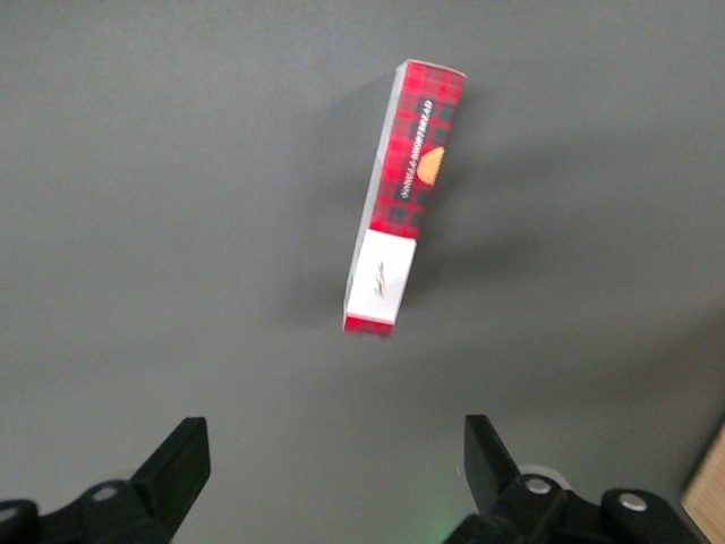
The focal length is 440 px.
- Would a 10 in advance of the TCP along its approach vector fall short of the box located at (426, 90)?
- No
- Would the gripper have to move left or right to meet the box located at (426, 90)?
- Right
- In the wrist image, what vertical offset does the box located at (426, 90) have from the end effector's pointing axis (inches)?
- Up: 6.1 in
